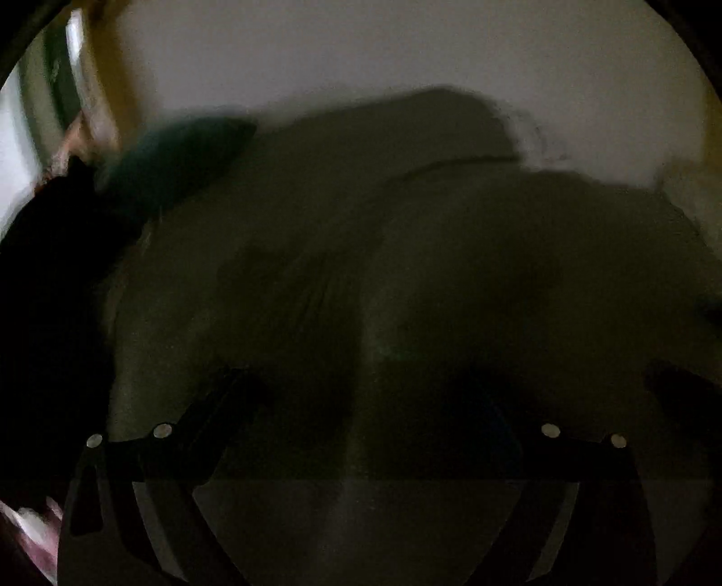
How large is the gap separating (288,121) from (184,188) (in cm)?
33.6

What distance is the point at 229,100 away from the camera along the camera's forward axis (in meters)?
0.508

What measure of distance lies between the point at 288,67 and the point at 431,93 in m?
0.328

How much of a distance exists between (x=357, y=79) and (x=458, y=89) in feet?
0.740

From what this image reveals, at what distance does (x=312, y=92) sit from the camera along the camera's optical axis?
0.497m

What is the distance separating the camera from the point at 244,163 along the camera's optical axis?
1.413 feet

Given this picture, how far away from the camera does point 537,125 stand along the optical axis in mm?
464

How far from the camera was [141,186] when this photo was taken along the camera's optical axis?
0.308 metres

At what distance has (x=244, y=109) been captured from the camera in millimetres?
530

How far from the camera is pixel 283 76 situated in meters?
0.467

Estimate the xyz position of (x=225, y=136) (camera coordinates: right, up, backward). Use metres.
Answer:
(-0.237, 0.294, -0.393)

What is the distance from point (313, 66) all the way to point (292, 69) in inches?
1.98

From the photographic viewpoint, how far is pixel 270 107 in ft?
1.732

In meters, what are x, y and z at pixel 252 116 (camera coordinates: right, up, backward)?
(-0.265, 0.458, -0.544)

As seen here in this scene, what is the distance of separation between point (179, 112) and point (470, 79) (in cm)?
75.2

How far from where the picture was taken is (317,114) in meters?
0.540

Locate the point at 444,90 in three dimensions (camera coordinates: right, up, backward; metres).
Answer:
(0.190, 0.463, -0.461)
